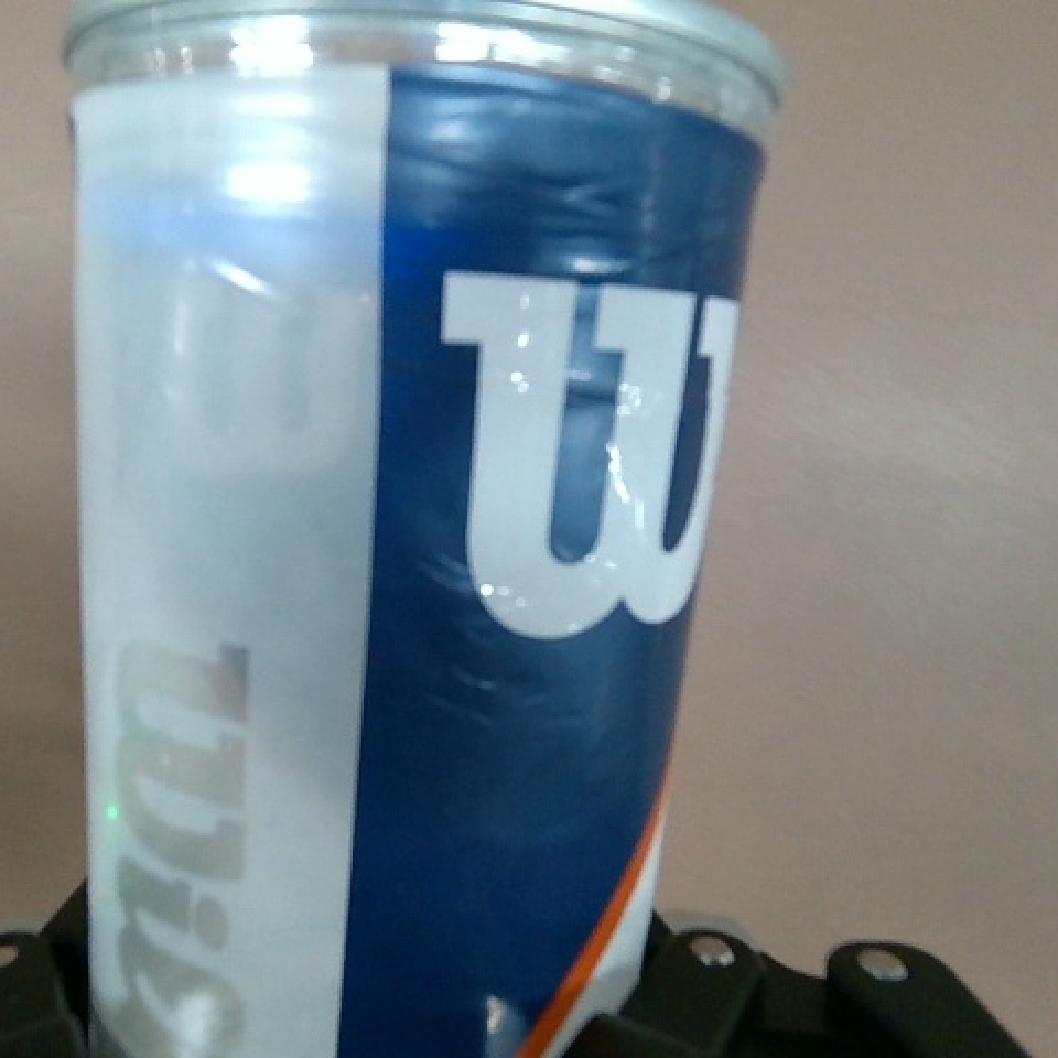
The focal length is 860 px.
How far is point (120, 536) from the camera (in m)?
0.087
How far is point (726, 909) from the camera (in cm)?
38.4
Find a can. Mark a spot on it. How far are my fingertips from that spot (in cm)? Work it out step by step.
Where the fingertips would meet: at (363, 843), depth ≈ 16.4 cm
Can: at (411, 252), depth ≈ 7.5 cm
Forward = object depth - fingertip depth = 7.5 - 16.4 = -8.9 cm
Right of the fingertips ≈ 1.0 cm
Down from the fingertips ≈ -8.4 cm
Straight-line distance = √(forward² + right² + down²) = √((-8.9)² + 1.0² + (-8.4)²) = 12.3 cm
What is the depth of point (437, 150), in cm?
7.2
